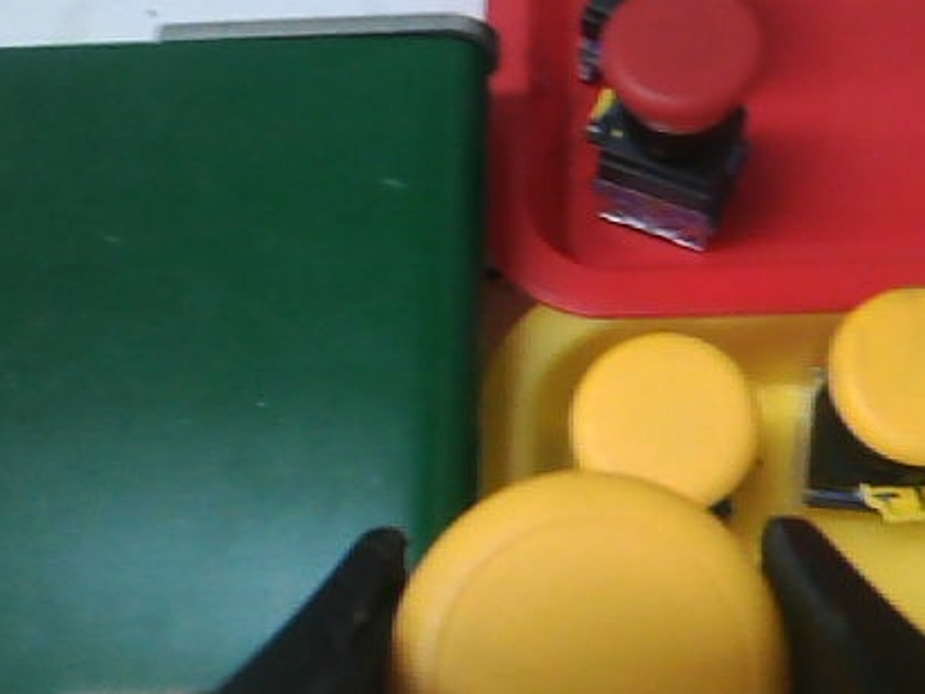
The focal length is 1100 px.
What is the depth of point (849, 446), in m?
0.253
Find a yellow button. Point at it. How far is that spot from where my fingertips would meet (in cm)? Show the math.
Where the fingertips would meet: pixel (607, 612), depth: about 11.7 cm
Yellow button: pixel (590, 648), depth: about 9.4 cm
Ahead = object depth - fingertip depth = 9.4 - 11.7 = -2.3 cm
Right of the fingertips: about -0.2 cm
Down from the fingertips: about -0.3 cm
Straight-line distance = sqrt(ahead^2 + right^2 + down^2) = sqrt((-2.3)^2 + (-0.2)^2 + (-0.3)^2) = 2.3 cm
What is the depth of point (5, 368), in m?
0.238
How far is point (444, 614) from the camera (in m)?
0.095
